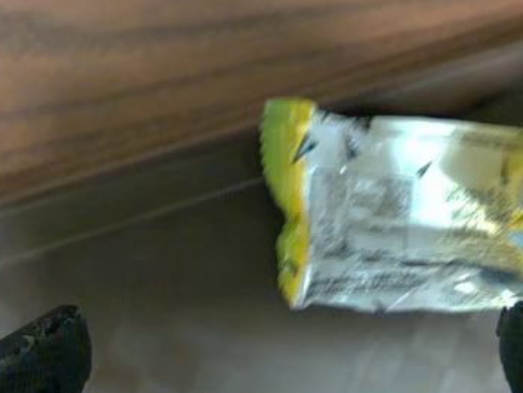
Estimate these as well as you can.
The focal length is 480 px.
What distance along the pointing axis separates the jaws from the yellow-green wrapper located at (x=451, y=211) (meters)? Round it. 0.04
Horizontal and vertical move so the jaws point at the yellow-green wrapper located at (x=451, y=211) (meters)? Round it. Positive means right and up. (0.04, 0.00)
